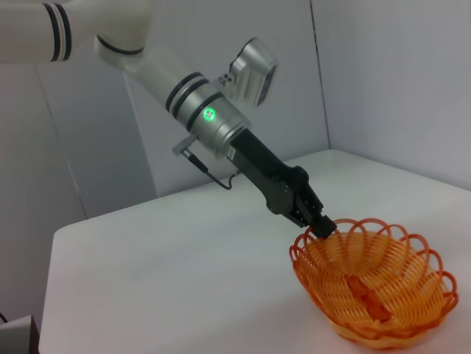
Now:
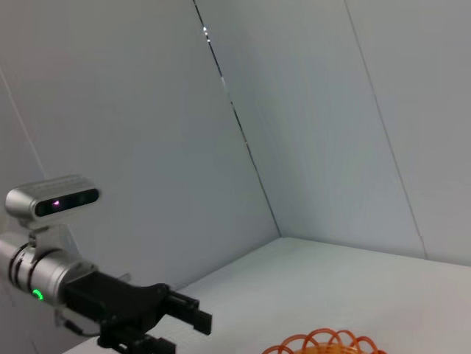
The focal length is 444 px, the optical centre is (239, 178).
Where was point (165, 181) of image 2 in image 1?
[224, 69]
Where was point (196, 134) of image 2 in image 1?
[263, 25]
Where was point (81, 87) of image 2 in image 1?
out of view
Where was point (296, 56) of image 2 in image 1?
out of view
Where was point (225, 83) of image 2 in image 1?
out of view
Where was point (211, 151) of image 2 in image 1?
[275, 46]
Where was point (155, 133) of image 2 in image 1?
[223, 16]
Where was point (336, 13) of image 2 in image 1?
out of view
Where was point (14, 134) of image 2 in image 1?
out of view
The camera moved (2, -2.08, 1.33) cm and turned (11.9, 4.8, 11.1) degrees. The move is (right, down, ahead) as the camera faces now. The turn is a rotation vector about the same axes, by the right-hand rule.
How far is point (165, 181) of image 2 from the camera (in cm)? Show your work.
Same point in image 1: (224, 69)
Lens distortion: small
Without the rotation = (224, 69) rotated by (-11.9, -4.8, -11.1) degrees = (176, 171)
Disparity in x = 176 - 165 = 11 px
Pixels from centre = 176 - 239 = -63 px
Depth = (focal length * move right - pixels from centre * move ahead) / disparity = (444 * 2 - (-63) * 1.33) / 11 = (888 - (-83.79)) / 11 = 971.79 / 11 = 88.3 cm
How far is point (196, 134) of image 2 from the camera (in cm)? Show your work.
Same point in image 1: (263, 25)
Lens distortion: small
Without the rotation = (263, 25) rotated by (-11.9, -4.8, -11.1) degrees = (206, 124)
Disparity in x = 206 - 196 = 10 px
Pixels from centre = 206 - 239 = -33 px
Depth = (focal length * move right - pixels from centre * move ahead) / disparity = (444 * 2 - (-33) * 1.33) / 10 = (888 - (-43.89)) / 10 = 931.89 / 10 = 93.2 cm
